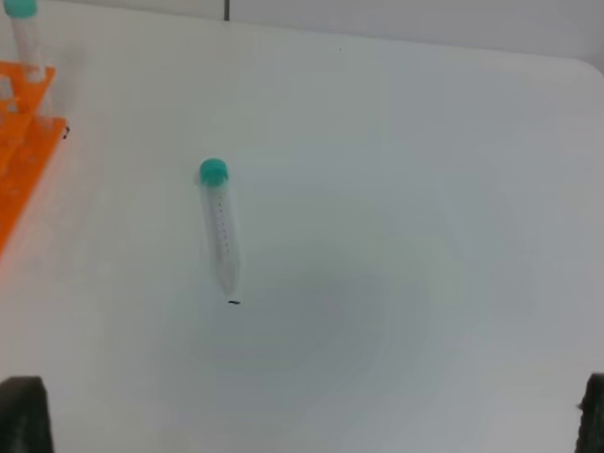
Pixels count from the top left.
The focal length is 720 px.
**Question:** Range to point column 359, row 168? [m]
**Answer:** The range from the camera to point column 359, row 168 is 0.577 metres.

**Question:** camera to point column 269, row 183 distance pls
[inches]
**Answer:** In this image, the depth of point column 269, row 183 is roughly 21.9 inches.

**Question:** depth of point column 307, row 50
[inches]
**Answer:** Point column 307, row 50 is at a depth of 27.1 inches.

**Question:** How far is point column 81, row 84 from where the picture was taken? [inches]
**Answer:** Along the camera's viewing axis, point column 81, row 84 is 24.5 inches out.

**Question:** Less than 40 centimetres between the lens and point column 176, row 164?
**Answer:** Nope.

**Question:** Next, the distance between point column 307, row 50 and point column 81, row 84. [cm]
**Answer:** Point column 307, row 50 and point column 81, row 84 sit about 21.0 centimetres from each other.

